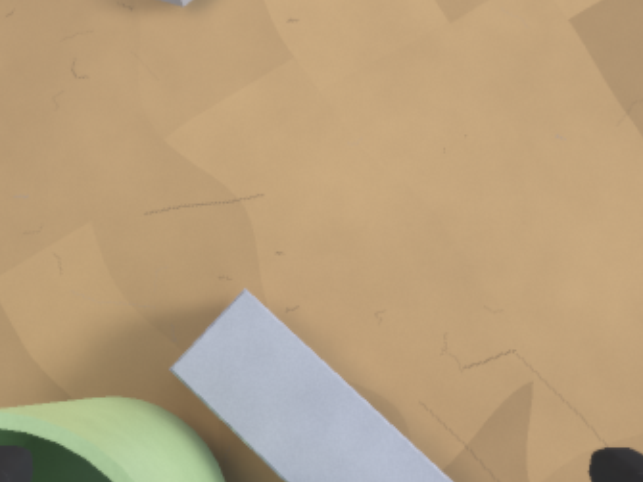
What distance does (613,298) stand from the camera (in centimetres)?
25.6

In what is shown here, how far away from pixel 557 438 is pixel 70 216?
17.4 centimetres

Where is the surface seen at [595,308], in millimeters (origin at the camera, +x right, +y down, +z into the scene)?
(88, 22, 255)

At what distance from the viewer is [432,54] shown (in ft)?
0.88

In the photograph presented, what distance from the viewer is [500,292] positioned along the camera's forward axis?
255mm

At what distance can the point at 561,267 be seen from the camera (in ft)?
0.84

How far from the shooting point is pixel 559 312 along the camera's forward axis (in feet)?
0.83

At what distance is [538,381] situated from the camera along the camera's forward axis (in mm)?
250

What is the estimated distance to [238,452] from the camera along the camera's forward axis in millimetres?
243

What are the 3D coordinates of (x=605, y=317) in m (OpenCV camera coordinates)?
(0.091, 0.025, 0.254)

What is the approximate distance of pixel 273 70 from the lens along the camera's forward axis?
0.870 ft
